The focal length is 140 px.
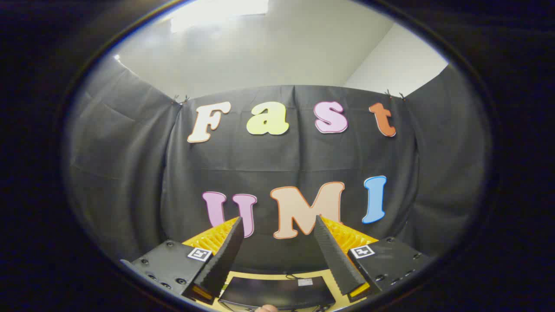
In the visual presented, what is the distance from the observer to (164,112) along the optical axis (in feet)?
2.34

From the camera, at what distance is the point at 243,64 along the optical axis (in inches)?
68.02

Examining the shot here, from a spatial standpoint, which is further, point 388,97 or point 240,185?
point 388,97

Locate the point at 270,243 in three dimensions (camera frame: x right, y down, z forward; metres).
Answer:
(-0.050, 0.465, 0.595)

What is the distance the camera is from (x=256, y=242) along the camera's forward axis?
595 millimetres

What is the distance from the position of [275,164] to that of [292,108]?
1.290ft

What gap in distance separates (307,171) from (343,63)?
2.63 m

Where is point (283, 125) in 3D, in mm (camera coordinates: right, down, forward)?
(16, -230, 754)

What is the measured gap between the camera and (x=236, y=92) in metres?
0.85

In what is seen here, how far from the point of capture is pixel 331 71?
204.5 centimetres

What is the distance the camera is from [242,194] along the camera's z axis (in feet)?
2.13

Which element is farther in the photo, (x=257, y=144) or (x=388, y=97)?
(x=388, y=97)

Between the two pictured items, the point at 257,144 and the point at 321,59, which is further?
the point at 321,59

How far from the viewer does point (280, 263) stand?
56.7 cm

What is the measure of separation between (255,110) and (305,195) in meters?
0.61

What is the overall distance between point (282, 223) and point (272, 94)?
2.856 feet

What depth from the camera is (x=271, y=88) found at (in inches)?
33.56
